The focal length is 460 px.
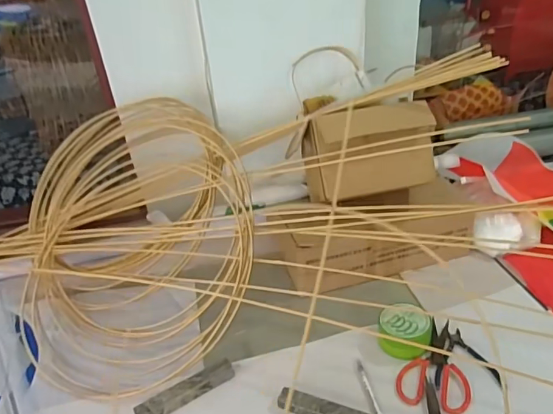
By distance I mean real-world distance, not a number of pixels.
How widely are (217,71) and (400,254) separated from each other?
63.9 centimetres

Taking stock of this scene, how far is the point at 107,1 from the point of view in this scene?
1231 millimetres

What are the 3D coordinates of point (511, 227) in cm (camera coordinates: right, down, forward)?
(57.4, 5.1, 107.5)

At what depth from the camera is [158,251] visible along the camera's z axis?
100.9 cm

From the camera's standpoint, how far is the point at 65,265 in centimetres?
110.2

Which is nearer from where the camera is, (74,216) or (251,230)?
(251,230)

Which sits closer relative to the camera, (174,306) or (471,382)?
(471,382)

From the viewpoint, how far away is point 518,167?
56.33 inches

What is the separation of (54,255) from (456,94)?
5.040 ft

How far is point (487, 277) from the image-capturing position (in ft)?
3.413

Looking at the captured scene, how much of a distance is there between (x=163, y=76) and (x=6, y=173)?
91.1 cm

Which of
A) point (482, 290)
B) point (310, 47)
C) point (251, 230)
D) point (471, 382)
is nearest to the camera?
point (471, 382)

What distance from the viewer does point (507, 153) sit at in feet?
4.595

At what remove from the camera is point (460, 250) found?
1.087 metres

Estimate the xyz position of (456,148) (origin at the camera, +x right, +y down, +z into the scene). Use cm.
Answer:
(57.5, -18.7, 142.8)

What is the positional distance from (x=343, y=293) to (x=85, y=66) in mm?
1332

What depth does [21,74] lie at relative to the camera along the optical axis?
181.2 cm

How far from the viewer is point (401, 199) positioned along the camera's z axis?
3.619 ft

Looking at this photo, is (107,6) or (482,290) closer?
(482,290)

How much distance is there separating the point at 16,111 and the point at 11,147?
18.3cm

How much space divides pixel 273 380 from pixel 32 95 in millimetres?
1541

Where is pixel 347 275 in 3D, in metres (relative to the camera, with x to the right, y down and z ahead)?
(0.156, 0.151, 0.988)

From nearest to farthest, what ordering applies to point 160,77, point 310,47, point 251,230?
1. point 251,230
2. point 310,47
3. point 160,77
